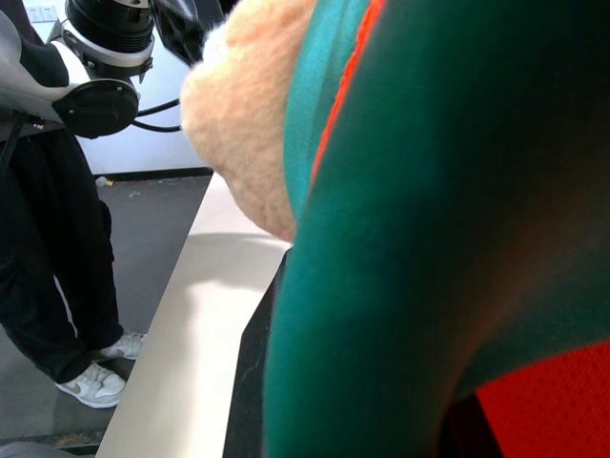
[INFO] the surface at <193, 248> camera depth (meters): 0.415
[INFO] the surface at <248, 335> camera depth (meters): 0.079
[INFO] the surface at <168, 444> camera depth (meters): 0.237
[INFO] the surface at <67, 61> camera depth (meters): 0.276
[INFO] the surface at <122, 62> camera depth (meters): 0.287
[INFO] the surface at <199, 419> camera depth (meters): 0.252
